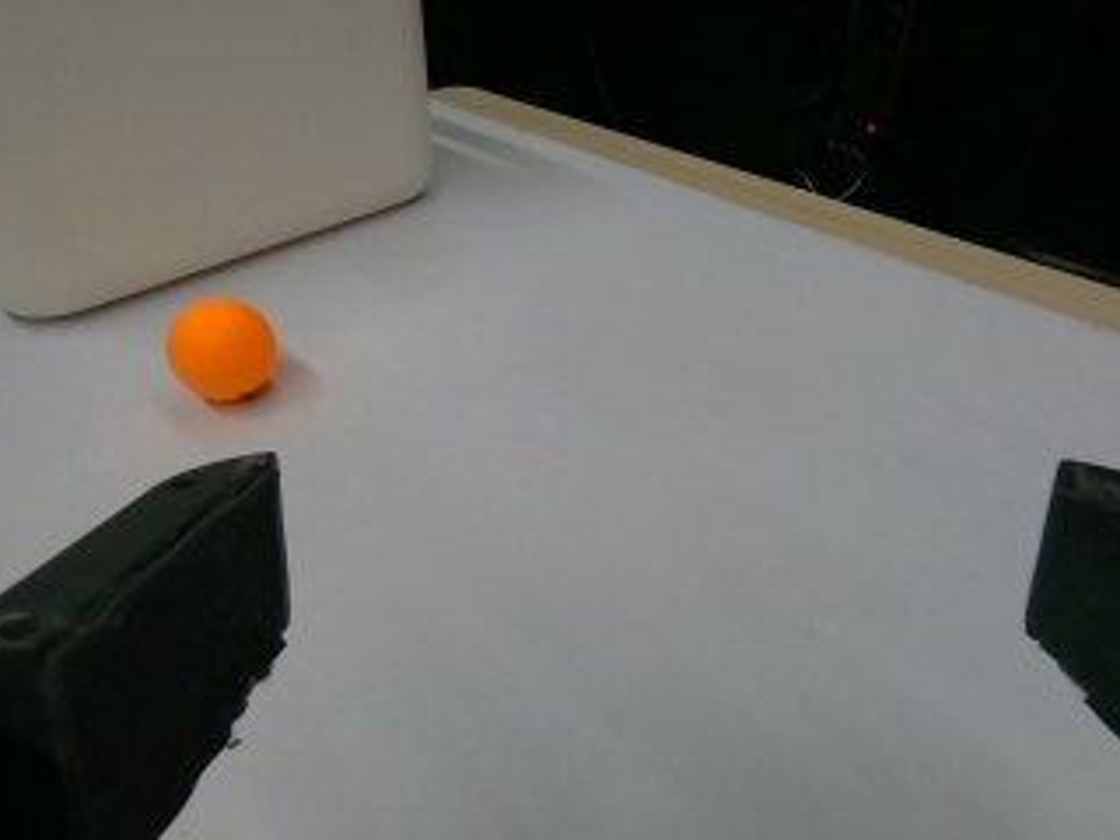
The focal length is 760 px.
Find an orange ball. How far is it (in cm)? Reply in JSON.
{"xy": [222, 341], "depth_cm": 28.4}
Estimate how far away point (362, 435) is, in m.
0.286
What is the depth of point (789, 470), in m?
0.265
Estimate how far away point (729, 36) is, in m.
1.442
